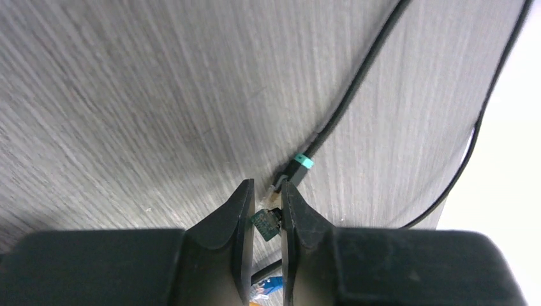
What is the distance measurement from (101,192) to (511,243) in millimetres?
548

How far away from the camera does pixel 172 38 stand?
0.347 ft

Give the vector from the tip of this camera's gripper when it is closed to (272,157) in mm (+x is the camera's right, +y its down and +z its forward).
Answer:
(4, -16, 19)

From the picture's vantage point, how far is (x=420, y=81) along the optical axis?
222 millimetres

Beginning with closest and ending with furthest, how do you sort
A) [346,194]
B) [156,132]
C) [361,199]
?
1. [156,132]
2. [346,194]
3. [361,199]

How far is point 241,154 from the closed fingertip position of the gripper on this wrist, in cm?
2.2

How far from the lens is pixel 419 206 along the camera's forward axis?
0.376 meters

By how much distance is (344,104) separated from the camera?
176mm

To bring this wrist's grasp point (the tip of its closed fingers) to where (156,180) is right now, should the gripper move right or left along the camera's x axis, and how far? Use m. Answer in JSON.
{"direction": "left", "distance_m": 0.051}

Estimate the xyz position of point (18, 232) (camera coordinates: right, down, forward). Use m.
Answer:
(-0.100, 0.031, 0.109)

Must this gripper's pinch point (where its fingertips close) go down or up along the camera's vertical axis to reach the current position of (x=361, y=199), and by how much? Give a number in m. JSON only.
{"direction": "down", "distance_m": 0.026}

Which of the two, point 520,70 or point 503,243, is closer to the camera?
point 520,70

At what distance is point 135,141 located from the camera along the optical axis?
0.117m

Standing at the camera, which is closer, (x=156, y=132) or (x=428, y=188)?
(x=156, y=132)

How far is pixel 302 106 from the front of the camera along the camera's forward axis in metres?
0.162

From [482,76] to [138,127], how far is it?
0.336 m

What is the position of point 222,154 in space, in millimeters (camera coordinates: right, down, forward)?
(-25, 1, 147)

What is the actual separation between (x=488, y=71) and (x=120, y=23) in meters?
0.346

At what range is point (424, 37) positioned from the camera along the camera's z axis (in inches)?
7.73

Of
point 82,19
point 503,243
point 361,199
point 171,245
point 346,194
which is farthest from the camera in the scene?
point 503,243

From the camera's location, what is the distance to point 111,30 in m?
0.094

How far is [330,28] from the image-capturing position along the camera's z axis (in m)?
0.146

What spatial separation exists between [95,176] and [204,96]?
57 mm

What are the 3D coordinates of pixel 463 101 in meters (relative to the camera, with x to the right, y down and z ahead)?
(0.206, -0.055, 0.291)

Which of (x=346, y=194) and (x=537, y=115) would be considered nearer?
(x=346, y=194)

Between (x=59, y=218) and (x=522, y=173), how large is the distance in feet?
1.556

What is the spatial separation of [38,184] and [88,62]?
52mm
